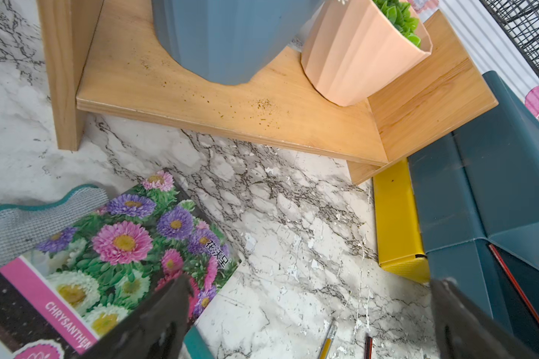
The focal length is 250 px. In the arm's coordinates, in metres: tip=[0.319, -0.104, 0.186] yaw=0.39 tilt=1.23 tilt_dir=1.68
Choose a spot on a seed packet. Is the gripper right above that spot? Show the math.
Seed packet: pixel (98, 261)
Going straight down, the gripper lands at: (177, 329)
Error right in the image ~ -0.068 m
Error up in the image ~ 0.032 m
Image right, in the arm's axes = (cos(yaw), sin(yaw)) = (cos(0.39), sin(0.39)) = (0.925, 0.380)
Image up, in the arm's axes = (-sin(yaw), cos(yaw)) = (-0.380, 0.925)
Move = error right * image right + error up * image up = -0.068 * (0.925, 0.380) + 0.032 * (-0.380, 0.925) = (-0.075, 0.004) m
Target = tip + move = (0.319, -0.104) + (-0.075, 0.004) = (0.244, -0.100) m
Length of the move = sqrt((-0.075)**2 + 0.004**2) = 0.075 m
Lined up (within 0.02 m)? 0.075 >= 0.02, so no
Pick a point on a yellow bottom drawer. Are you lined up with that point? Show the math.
Yellow bottom drawer: pixel (395, 215)
Going straight down, the gripper lands at: (177, 329)
Error right in the image ~ 0.247 m
Error up in the image ~ 0.135 m
Image right, in the arm's axes = (cos(yaw), sin(yaw)) = (cos(0.39), sin(0.39)) = (0.925, 0.380)
Image up, in the arm's axes = (-sin(yaw), cos(yaw)) = (-0.380, 0.925)
Move = error right * image right + error up * image up = 0.247 * (0.925, 0.380) + 0.135 * (-0.380, 0.925) = (0.177, 0.219) m
Target = tip + move = (0.319, -0.104) + (0.177, 0.219) = (0.496, 0.115) m
Length of the move = sqrt(0.177**2 + 0.219**2) = 0.282 m
Lined up (within 0.02 m)? 0.282 >= 0.02, so no
